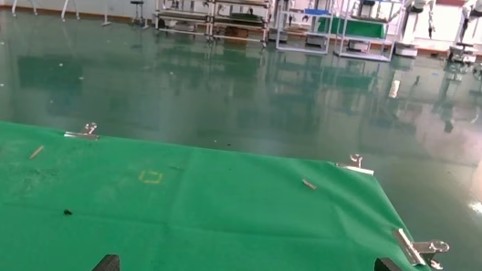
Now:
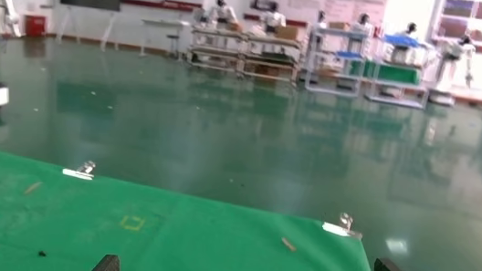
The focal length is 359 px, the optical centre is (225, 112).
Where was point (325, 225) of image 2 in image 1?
[338, 165]
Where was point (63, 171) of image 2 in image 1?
[65, 133]
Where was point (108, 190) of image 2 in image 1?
[116, 148]
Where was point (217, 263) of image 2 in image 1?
[246, 206]
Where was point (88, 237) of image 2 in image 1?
[110, 193]
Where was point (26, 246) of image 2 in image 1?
[49, 207]
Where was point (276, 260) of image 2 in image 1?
[301, 199]
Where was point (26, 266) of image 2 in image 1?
[54, 226]
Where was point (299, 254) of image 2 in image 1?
[321, 191]
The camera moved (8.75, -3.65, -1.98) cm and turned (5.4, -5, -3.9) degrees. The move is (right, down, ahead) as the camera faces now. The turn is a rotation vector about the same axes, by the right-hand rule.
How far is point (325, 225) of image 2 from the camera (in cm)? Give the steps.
Match in image 1: (338, 165)
Lens distortion: small
Without the rotation = (338, 165) rotated by (-5.4, 5, 3.9) degrees = (371, 212)
Parallax in x = 371 − 325 = 46 px
Pixels from centre = 371 − 225 = 146 px
Depth = (focal length × move right − pixels from centre × move ahead) / parallax = (359 × 8.75 − 146 × (-1.98)) / 46 = (3141.25 − (-289.08)) / 46 = 3430.33 / 46 = 74.6 cm
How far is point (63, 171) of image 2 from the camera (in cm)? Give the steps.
Match in image 1: (65, 133)
Lens distortion: small
Without the rotation = (65, 133) rotated by (-5.4, 5, 3.9) degrees = (98, 156)
Parallax in x = 98 − 63 = 35 px
Pixels from centre = 98 − 225 = -127 px
Depth = (focal length × move right − pixels from centre × move ahead) / parallax = (359 × 8.75 − (-127) × (-1.98)) / 35 = (3141.25 − 251.46) / 35 = 2889.79 / 35 = 82.6 cm
